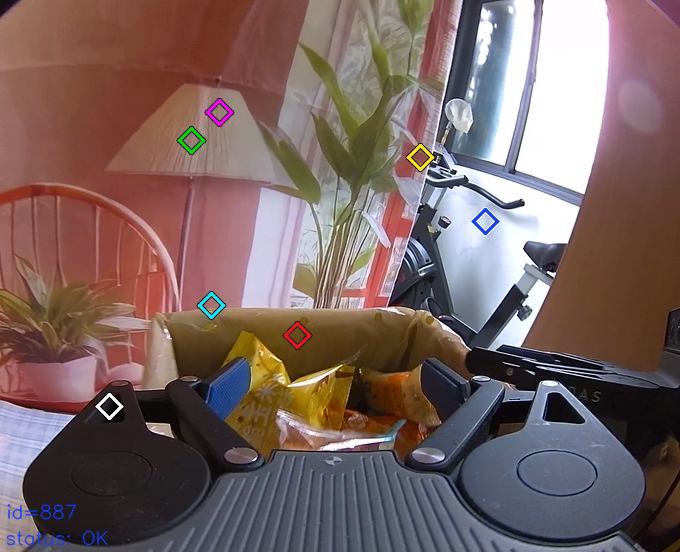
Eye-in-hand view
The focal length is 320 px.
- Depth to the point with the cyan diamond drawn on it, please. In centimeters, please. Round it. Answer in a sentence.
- The camera is 48 cm from the point with the cyan diamond drawn on it.
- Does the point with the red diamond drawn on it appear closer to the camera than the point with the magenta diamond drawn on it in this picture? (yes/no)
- Yes.
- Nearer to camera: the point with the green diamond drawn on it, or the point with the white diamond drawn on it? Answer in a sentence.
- The point with the white diamond drawn on it is nearer.
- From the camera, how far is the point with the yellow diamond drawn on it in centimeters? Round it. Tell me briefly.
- Looks like 64 cm.
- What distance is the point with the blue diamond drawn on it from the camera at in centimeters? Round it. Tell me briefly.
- Estimated at 145 cm.
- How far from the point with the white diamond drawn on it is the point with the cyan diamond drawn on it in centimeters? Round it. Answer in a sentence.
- I'd say 43 cm.
